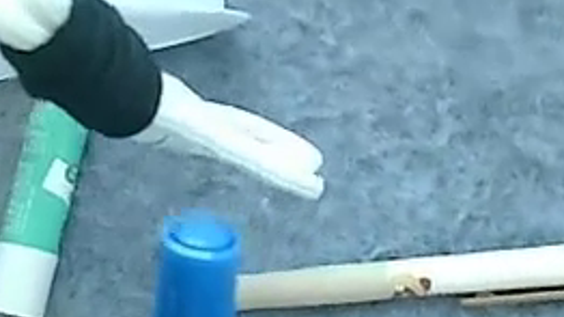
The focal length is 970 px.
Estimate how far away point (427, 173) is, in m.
0.288
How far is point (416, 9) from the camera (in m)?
0.303
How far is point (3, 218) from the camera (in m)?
0.332
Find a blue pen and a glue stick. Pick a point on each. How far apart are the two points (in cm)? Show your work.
Blue pen: pixel (196, 281), depth ≈ 11.8 cm
Glue stick: pixel (39, 212), depth ≈ 31.0 cm
Difference across the image ≈ 5.9 cm
Depth difference = 31.0 − 11.8 = 19.2 cm
Distance = √(difference across the image² + depth difference²) = √(5.9² + 19.2²) = 20.1 cm
